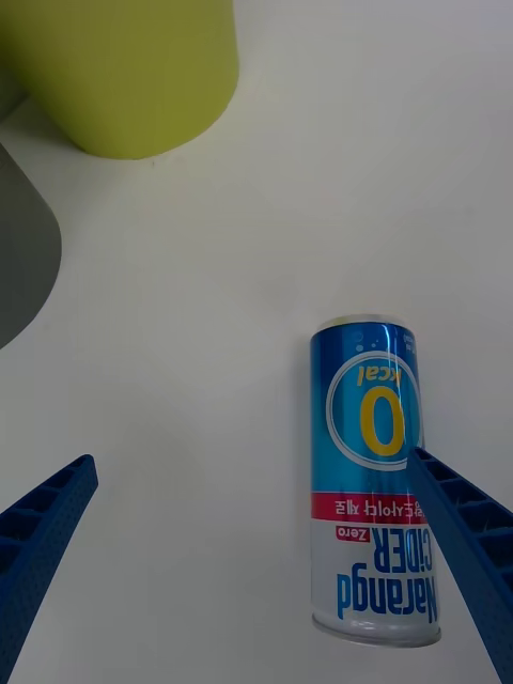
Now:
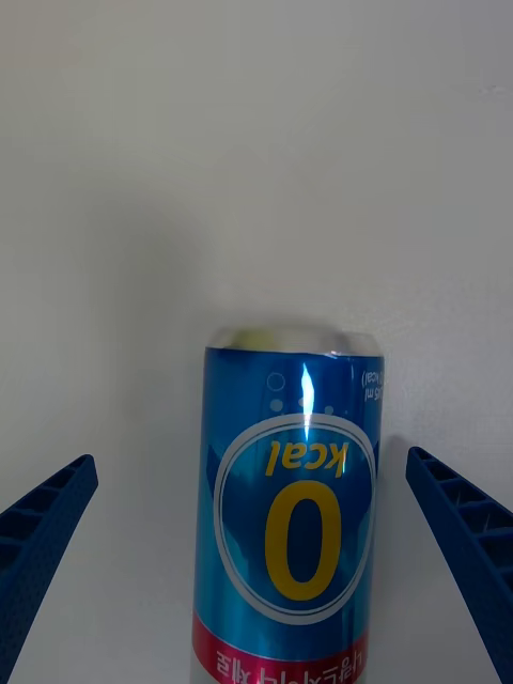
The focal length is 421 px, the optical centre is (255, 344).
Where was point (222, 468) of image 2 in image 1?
[331, 389]
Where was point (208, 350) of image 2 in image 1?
[314, 336]
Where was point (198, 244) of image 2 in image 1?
[292, 300]
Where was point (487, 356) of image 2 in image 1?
[478, 350]
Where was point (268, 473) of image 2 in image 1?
[359, 384]
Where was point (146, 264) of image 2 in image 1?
[261, 313]
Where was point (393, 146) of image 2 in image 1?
[402, 245]
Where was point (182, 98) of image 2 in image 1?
[280, 228]
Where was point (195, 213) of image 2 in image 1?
[290, 284]
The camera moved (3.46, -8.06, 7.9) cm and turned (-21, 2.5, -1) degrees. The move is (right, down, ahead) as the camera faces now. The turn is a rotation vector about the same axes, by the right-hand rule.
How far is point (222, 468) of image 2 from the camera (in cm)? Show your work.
Same point in image 1: (331, 389)
Lens distortion: small
Without the rotation = (331, 389) rotated by (21, -2.5, 1) degrees = (314, 233)
Disparity in y = 233 - 468 = -235 px
Pixels from centre = 233 - 344 = -111 px
Depth = (focal length * move down - pixels from centre * move ahead) / disparity = (421 * (-8.06) - (-111) * 7.9) / (-235) = (-3393.26 - (-876.9)) / (-235) = -2516.36 / (-235) = 10.7 cm
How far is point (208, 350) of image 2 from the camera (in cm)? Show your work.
Same point in image 1: (314, 336)
Lens distortion: small
Without the rotation = (314, 336) rotated by (21, -2.5, 1) degrees = (301, 175)
Disparity in y = 175 - 350 = -175 px
Pixels from centre = 175 - 344 = -169 px
Depth = (focal length * move down - pixels from centre * move ahead) / disparity = (421 * (-8.06) - (-169) * 7.9) / (-175) = (-3393.26 - (-1335.1)) / (-175) = -2058.16 / (-175) = 11.8 cm
